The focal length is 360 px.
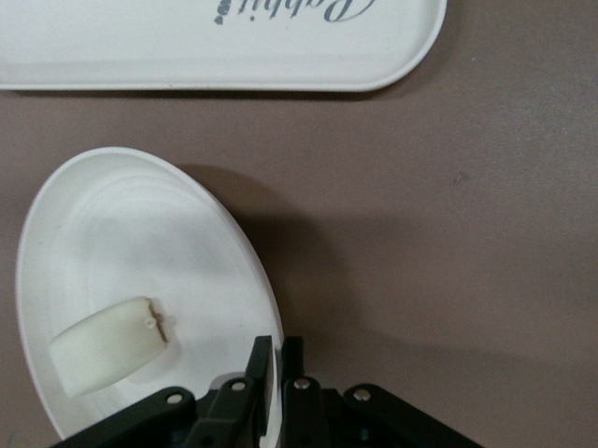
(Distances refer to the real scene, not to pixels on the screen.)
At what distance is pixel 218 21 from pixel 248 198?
96 millimetres

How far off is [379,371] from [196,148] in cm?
15.6

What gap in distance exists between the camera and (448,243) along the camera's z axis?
0.555 ft

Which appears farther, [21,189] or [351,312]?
[21,189]

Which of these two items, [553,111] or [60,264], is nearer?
[553,111]

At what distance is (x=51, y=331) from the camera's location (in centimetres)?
22.7

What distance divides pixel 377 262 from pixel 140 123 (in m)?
0.160

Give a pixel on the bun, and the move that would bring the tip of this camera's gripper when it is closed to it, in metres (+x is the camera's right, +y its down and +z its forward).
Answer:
[110, 341], offset (-0.088, 0.001, 0.023)

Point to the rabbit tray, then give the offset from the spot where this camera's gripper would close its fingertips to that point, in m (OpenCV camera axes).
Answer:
[214, 42], offset (-0.036, -0.158, 0.030)

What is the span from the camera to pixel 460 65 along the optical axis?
16.1 centimetres

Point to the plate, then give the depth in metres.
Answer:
(131, 252), 0.210 metres

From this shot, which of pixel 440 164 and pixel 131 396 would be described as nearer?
pixel 440 164

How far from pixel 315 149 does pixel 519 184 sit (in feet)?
0.313

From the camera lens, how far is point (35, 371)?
8.63 inches

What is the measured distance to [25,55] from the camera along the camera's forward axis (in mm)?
236

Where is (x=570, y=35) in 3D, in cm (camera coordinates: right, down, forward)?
(11.1, -7.9, 14.8)

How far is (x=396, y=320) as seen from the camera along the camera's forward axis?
0.179 metres

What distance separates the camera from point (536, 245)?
0.158 metres

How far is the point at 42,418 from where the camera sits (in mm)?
267

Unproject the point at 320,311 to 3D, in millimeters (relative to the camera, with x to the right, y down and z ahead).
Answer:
(10, 45, 191)
